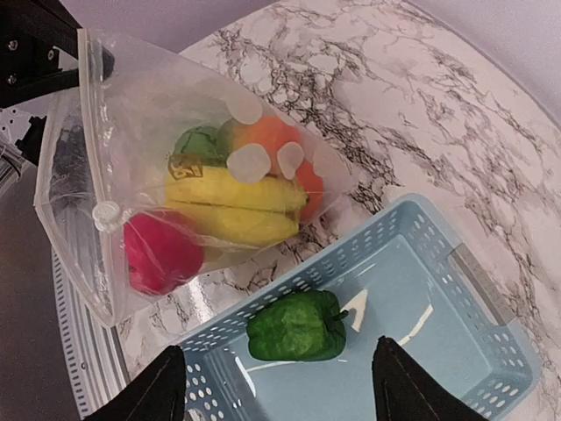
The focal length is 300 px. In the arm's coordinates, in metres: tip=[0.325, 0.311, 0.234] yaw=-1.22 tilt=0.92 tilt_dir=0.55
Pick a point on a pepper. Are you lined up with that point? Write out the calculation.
Pepper: at (297, 327)
Spot straight below the gripper: (323, 347)
Error right in the picture ≈ -0.021 m
Error up in the picture ≈ 0.018 m
Picture right, in the arm's axes = (cos(yaw), sin(yaw)) = (cos(-1.22), sin(-1.22)) = (0.344, -0.939)
Picture up, in the arm's axes = (-sin(yaw), cos(yaw)) = (0.939, 0.344)
Move = error right × picture right + error up × picture up = -0.021 × (0.344, -0.939) + 0.018 × (0.939, 0.344) = (0.010, 0.026) m
Target = tip + move = (0.325, 0.311) + (0.010, 0.026) = (0.335, 0.337) m
Distance to move = √(0.010² + 0.026²) = 0.028 m
Lined up (within 0.02 m)? 0.028 ≥ 0.02, so no
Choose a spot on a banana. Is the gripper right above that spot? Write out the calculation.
Banana: at (232, 203)
Spot straight below the gripper: (323, 347)
Error right in the picture ≈ -0.054 m
Error up in the picture ≈ 0.106 m
Picture right, in the arm's axes = (cos(yaw), sin(yaw)) = (cos(-1.22), sin(-1.22)) = (0.344, -0.939)
Picture up, in the arm's axes = (-sin(yaw), cos(yaw)) = (0.939, 0.344)
Move = error right × picture right + error up × picture up = -0.054 × (0.344, -0.939) + 0.106 × (0.939, 0.344) = (0.081, 0.087) m
Target = tip + move = (0.325, 0.311) + (0.081, 0.087) = (0.406, 0.398) m
Distance to move = √(0.081² + 0.087²) = 0.119 m
Lined up (within 0.02 m)? 0.119 ≥ 0.02, so no
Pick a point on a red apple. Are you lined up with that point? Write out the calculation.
Red apple: at (159, 250)
Spot straight below the gripper: (323, 347)
Error right in the picture ≈ -0.107 m
Error up in the picture ≈ 0.070 m
Picture right, in the arm's axes = (cos(yaw), sin(yaw)) = (cos(-1.22), sin(-1.22)) = (0.344, -0.939)
Picture up, in the arm's axes = (-sin(yaw), cos(yaw)) = (0.939, 0.344)
Move = error right × picture right + error up × picture up = -0.107 × (0.344, -0.939) + 0.070 × (0.939, 0.344) = (0.029, 0.125) m
Target = tip + move = (0.325, 0.311) + (0.029, 0.125) = (0.354, 0.436) m
Distance to move = √(0.029² + 0.125²) = 0.128 m
Lined up (within 0.02 m)? 0.128 ≥ 0.02, so no
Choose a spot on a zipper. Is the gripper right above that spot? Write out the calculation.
Zipper: at (107, 216)
Spot straight below the gripper: (323, 347)
Error right in the picture ≈ -0.088 m
Error up in the picture ≈ 0.064 m
Picture right, in the arm's axes = (cos(yaw), sin(yaw)) = (cos(-1.22), sin(-1.22)) = (0.344, -0.939)
Picture up, in the arm's axes = (-sin(yaw), cos(yaw)) = (0.939, 0.344)
Move = error right × picture right + error up × picture up = -0.088 × (0.344, -0.939) + 0.064 × (0.939, 0.344) = (0.030, 0.105) m
Target = tip + move = (0.325, 0.311) + (0.030, 0.105) = (0.355, 0.416) m
Distance to move = √(0.030² + 0.105²) = 0.109 m
Lined up (within 0.02 m)? 0.109 ≥ 0.02, so no
